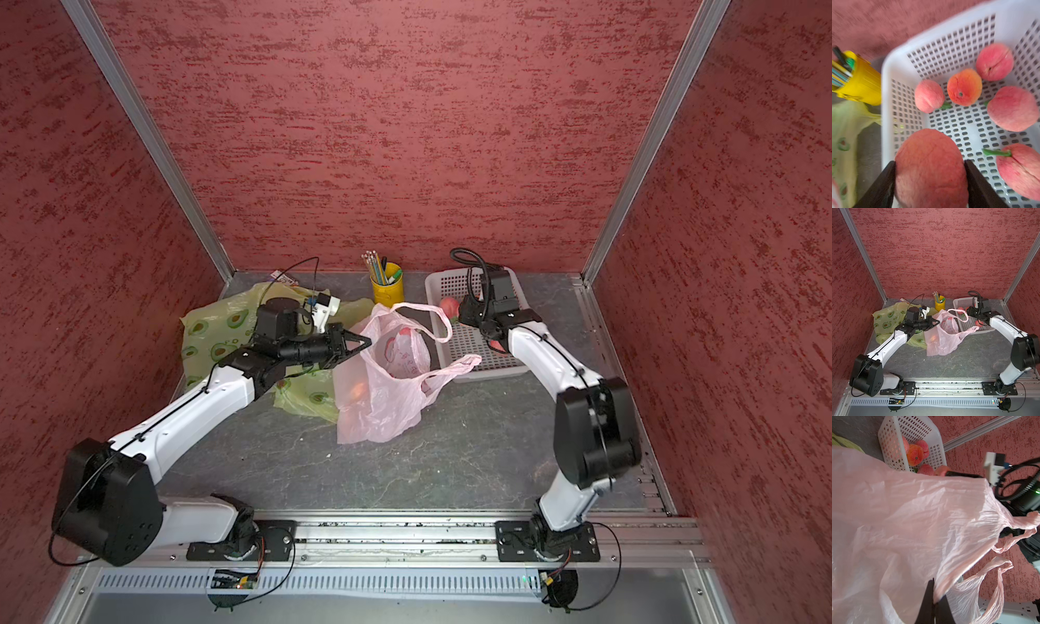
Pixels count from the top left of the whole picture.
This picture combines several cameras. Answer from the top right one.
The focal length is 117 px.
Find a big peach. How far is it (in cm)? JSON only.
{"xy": [930, 167], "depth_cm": 7.9}
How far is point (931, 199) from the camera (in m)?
0.072
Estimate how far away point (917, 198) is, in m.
0.073
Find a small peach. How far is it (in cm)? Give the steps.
Location: (964, 87)
Endpoints: (957, 73), (973, 103)
Size in pixels = sqrt((973 - 957)^2 + (103 - 73)^2) = 34 px
Physical size ≈ 6.1 cm
Depth = focal length * physical size / size in pixels = 117 * 6.1 / 34 = 21.0 cm
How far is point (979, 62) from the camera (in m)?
0.223
